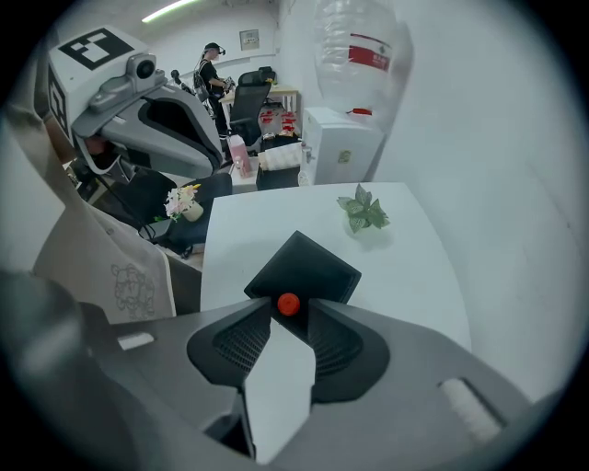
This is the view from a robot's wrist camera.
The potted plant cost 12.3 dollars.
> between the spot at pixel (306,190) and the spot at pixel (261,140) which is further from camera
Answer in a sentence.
Comparing the spot at pixel (306,190) with the spot at pixel (261,140), the object at greater depth is the spot at pixel (261,140).
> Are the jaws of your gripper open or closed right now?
Partly open
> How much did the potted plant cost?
12.3 dollars
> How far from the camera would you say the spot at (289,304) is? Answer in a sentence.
From where the picture was taken, the spot at (289,304) is about 11.6 cm away.
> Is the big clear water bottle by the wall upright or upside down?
Upside down
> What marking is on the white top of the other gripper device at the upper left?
It has a black square marker with a white blocky pattern inside.
